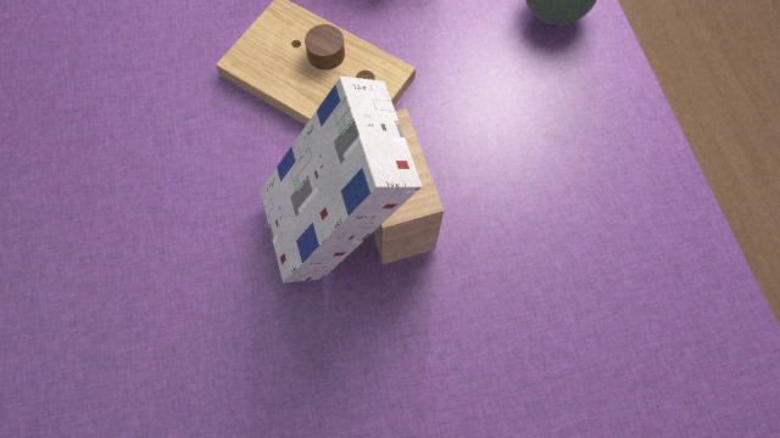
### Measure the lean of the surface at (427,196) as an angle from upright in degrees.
90

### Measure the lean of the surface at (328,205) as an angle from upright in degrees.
31

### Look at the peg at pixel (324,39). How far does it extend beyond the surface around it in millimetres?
20

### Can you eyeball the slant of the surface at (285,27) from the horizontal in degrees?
0

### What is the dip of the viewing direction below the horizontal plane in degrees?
68

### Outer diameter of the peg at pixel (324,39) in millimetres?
33

